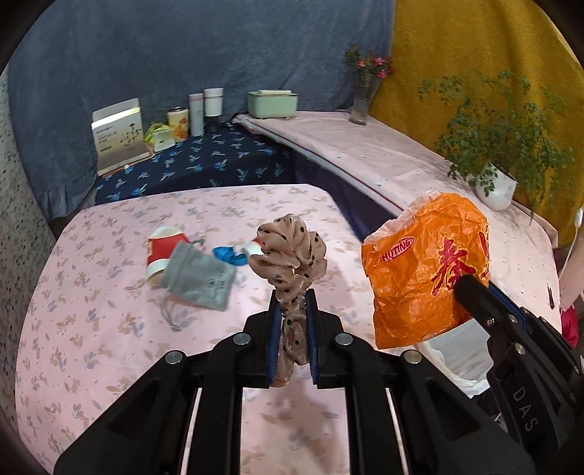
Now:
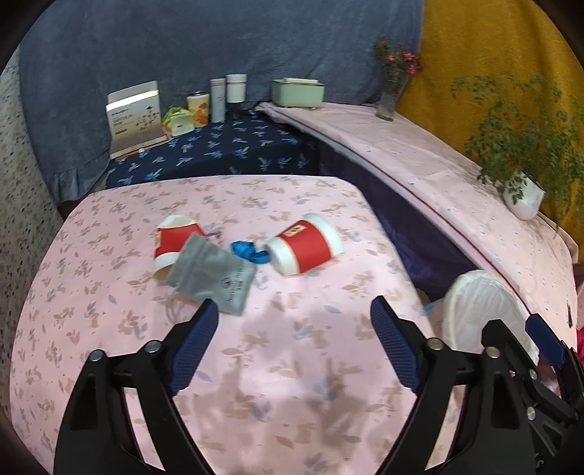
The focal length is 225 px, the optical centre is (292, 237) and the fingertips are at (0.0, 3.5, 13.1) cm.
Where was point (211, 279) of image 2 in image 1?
[197, 281]
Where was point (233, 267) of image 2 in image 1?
[215, 269]
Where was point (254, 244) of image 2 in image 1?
[233, 249]
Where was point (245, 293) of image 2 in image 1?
[227, 291]
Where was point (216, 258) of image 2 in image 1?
[201, 262]
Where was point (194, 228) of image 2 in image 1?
[180, 238]
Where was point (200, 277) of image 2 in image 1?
[188, 279]
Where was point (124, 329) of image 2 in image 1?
[123, 329]
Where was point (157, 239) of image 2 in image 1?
[148, 249]
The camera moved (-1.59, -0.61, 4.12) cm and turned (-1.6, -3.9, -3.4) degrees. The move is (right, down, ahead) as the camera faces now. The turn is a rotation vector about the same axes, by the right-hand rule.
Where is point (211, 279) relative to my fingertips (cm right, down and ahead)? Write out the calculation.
In image 1: (197, 281)
Lens distortion: small
Without the rotation = (197, 281) rotated by (1.6, 3.9, 3.4) degrees = (213, 268)
Shift in y = 268 − 279 = -11 px
Pixels from centre = 268 − 237 = 31 px
Depth = (focal length × move down − pixels from centre × move ahead) ÷ shift = (225 × (-0.61) − 31 × 4.12) ÷ (-11) = (-137.25 − 127.72) ÷ (-11) = -264.97 ÷ (-11) = 24.1 cm
Right of the camera ≈ -9.2 cm
Down from the camera ≈ 4.8 cm
From the fingertips = (right, down, depth) − fingertips = (-9.2, 4.8, 24.1) − (0.0, 3.5, 13.1) = (-9.2, 1.3, 11.0) cm
Between the fingers? no
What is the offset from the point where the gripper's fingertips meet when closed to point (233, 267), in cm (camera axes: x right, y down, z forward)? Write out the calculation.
In image 1: (215, 269)
Lens distortion: small
Without the rotation = (215, 269) rotated by (1.6, 3.9, 3.4) degrees = (230, 258)
Shift in y = 258 − 267 = -9 px, too small to triangulate
Estimated depth ≈ 26.3 cm
Right of the camera ≈ -7.2 cm
Down from the camera ≈ 3.7 cm
From the fingertips = (right, down, depth) − fingertips = (-7.2, 3.7, 26.3) − (0.0, 3.5, 13.1) = (-7.2, 0.2, 13.2) cm
Between the fingers? no
